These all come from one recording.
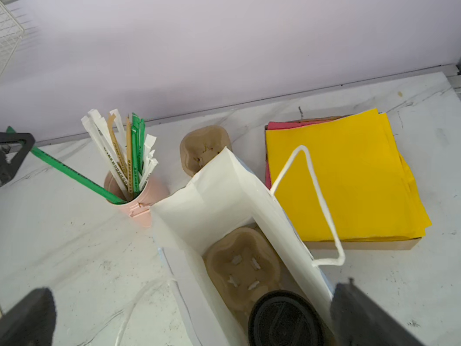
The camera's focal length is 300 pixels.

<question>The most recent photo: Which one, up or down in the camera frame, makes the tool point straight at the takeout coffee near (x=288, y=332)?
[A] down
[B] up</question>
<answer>[A] down</answer>
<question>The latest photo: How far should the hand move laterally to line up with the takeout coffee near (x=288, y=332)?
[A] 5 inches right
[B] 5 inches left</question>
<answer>[A] 5 inches right</answer>
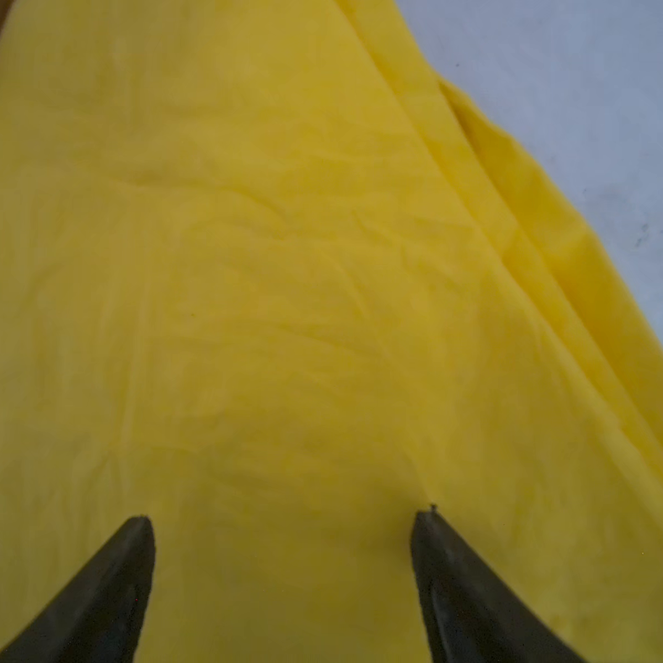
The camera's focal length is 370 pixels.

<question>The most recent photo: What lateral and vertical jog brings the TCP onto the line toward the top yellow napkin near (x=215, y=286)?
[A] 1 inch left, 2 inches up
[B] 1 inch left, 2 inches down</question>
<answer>[A] 1 inch left, 2 inches up</answer>
